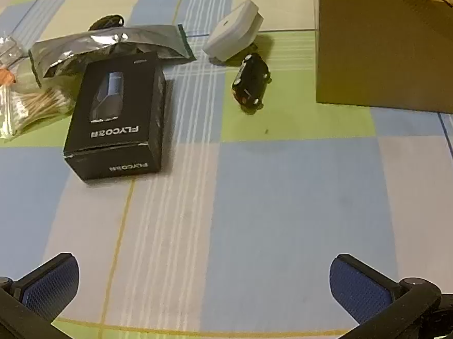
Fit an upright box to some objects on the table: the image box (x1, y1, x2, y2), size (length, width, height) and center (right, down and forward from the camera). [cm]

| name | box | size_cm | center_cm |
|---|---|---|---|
| black shaver box | [64, 53, 165, 181] | [12.4, 8.2, 4.4] | [-9.7, -5.1, 35.7] |
| black toy car | [232, 52, 271, 111] | [6.1, 2.5, 2.6] | [2.7, -8.6, 37.5] |

